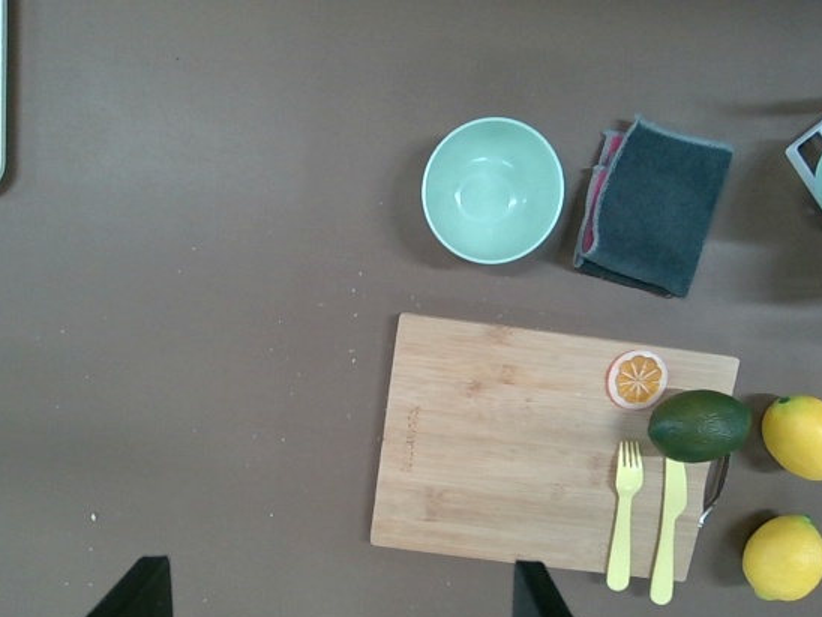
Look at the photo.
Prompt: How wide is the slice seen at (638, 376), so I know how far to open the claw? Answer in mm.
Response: 57 mm

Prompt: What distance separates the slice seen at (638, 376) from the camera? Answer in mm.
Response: 550 mm

